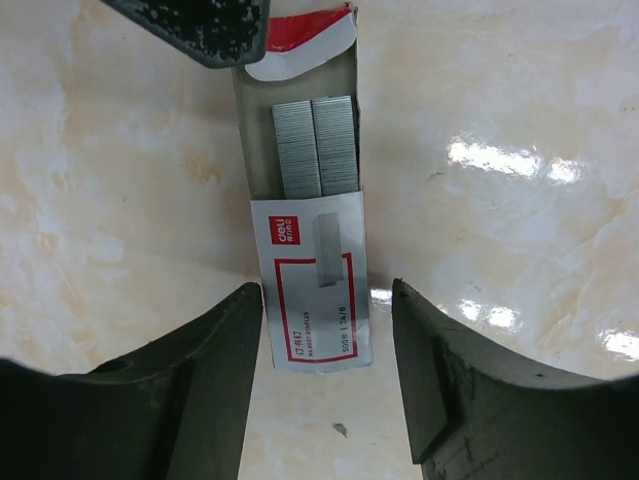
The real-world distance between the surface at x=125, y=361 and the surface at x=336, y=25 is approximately 103mm.
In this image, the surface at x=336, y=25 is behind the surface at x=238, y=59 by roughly 39mm.
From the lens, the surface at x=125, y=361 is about 79mm away.
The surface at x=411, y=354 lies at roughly 112mm from the camera.
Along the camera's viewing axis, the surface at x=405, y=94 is 129mm out.
